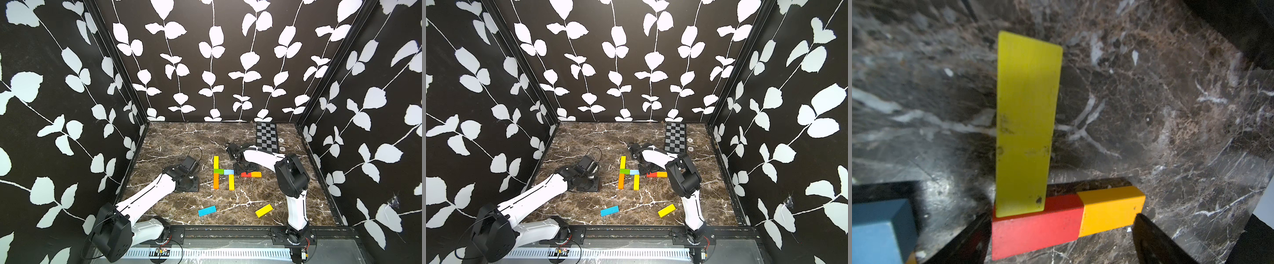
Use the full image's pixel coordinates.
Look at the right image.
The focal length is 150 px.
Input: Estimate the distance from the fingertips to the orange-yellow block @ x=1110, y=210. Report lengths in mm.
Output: 46 millimeters
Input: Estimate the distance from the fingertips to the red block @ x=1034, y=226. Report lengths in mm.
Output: 19 millimeters
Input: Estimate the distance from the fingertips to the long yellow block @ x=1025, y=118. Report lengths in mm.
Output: 64 millimeters
